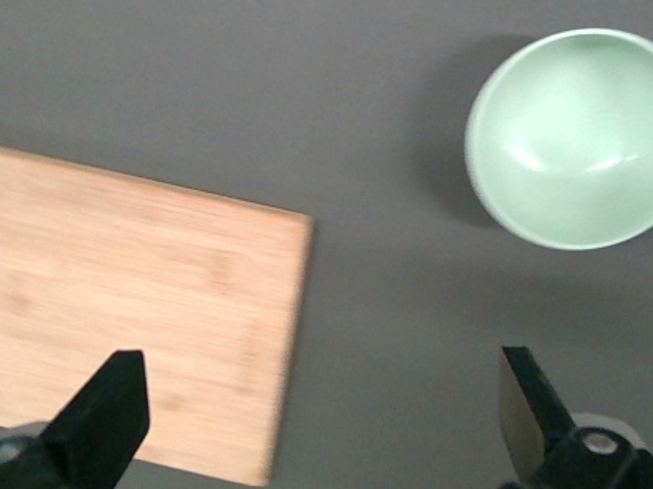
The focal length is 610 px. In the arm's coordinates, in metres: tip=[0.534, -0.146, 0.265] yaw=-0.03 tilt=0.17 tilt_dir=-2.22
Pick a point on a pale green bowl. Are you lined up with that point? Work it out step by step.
Pale green bowl: pixel (586, 137)
Going straight down, the gripper lands at: (386, 160)
Offset right in the image ~ 0.134 m
Offset up in the image ~ 0.018 m
Image right, in the arm's axes = (cos(yaw), sin(yaw)) = (cos(-0.03), sin(-0.03)) = (1.000, -0.030)
Image up, in the arm's axes = (-sin(yaw), cos(yaw)) = (0.030, 1.000)
Move = offset right * image right + offset up * image up = 0.134 * (1.000, -0.030) + 0.018 * (0.030, 1.000) = (0.135, 0.014) m
Target = tip + move = (0.534, -0.146) + (0.135, 0.014) = (0.669, -0.132) m
Length of the move = sqrt(0.135**2 + 0.014**2) = 0.136 m
Lined up (within 0.02 m)? 0.136 >= 0.02, so no
